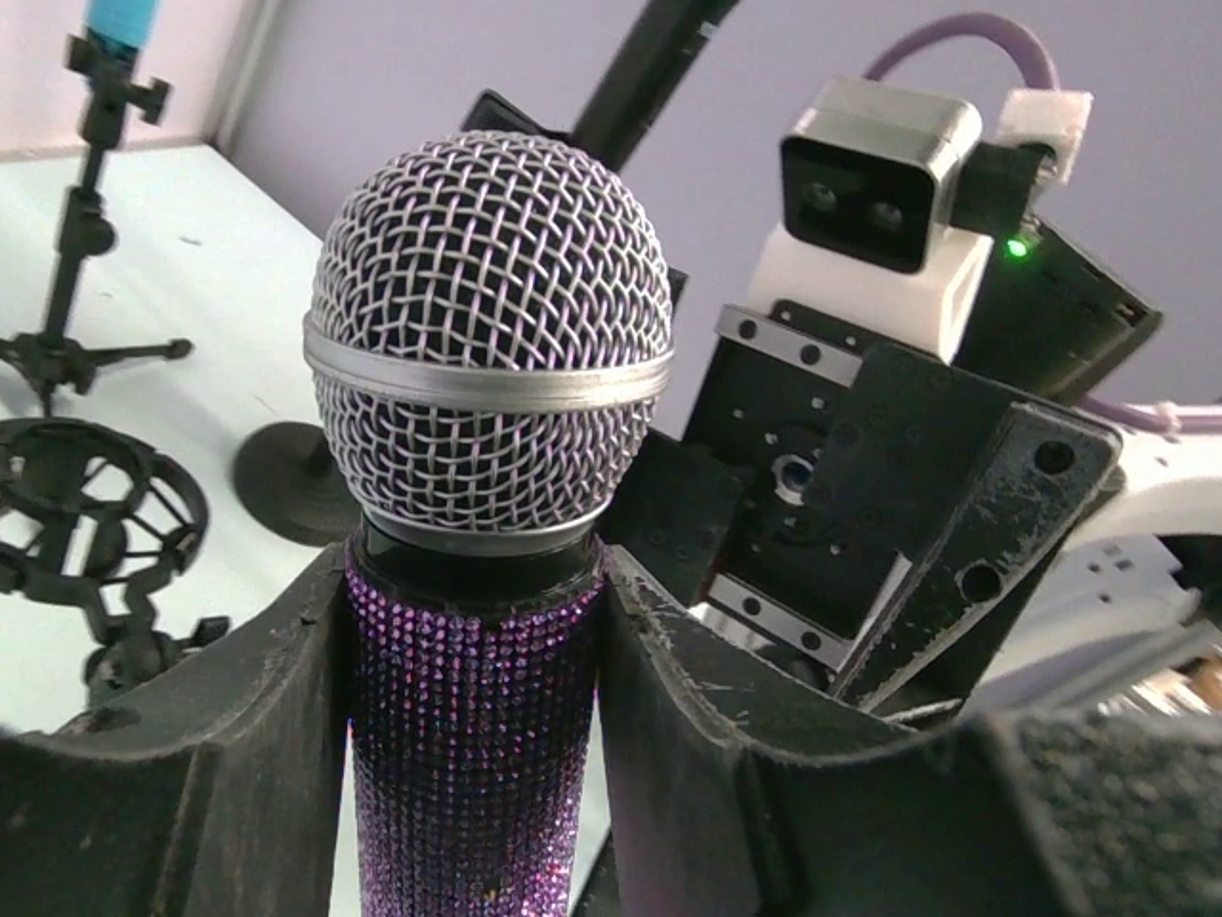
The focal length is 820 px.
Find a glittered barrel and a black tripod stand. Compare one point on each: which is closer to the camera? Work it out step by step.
Glittered barrel: at (476, 669), depth ≈ 11.0 cm
Black tripod stand: at (48, 358), depth ≈ 50.9 cm
Comparison: 11.0 < 50.9
Closer: glittered barrel
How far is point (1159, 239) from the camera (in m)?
0.60
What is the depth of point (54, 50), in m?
0.69
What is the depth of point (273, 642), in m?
0.10
